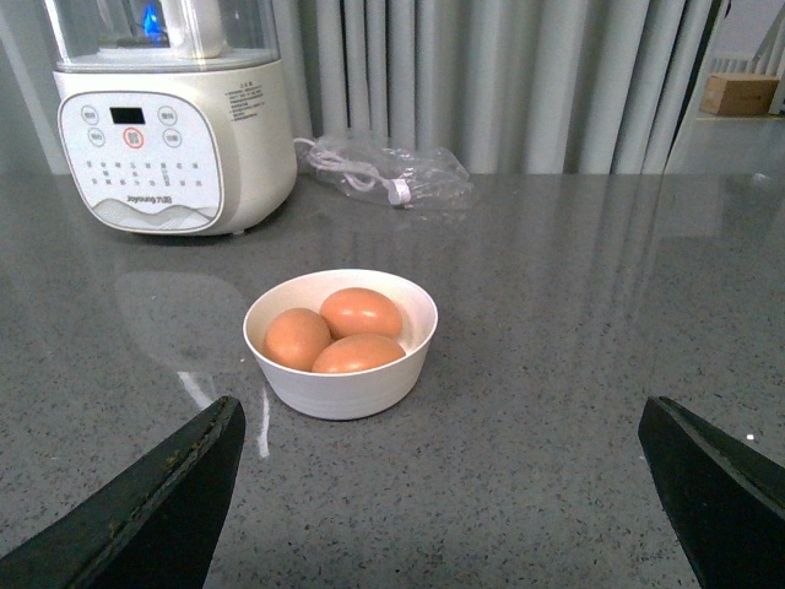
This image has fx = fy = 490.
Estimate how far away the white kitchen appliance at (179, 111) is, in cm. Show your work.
Real size ≈ 20.9 cm
Edge pixels: (59, 126), (284, 99)
Apparent size = √((284 − 59)² + (126 − 99)²) = 227 px
Depth = focal length × real size ÷ apparent size = 490 × 20.9 ÷ 227 = 45.1 cm
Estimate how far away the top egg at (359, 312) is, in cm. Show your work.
Real size ≈ 5.3 cm
Edge pixels: (319, 312), (400, 313)
Apparent size = √((400 − 319)² + (313 − 312)²) = 81 px
Depth = focal length × real size ÷ apparent size = 490 × 5.3 ÷ 81 = 32.1 cm
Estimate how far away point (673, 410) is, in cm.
9.1
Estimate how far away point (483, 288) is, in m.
0.42
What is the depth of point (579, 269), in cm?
45.2
